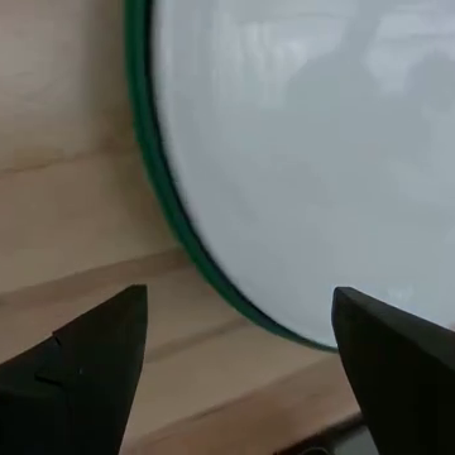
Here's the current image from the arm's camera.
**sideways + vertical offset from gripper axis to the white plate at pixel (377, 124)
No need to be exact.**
right 7 cm and up 4 cm

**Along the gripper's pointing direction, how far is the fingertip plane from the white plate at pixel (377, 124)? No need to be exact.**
approx. 9 cm

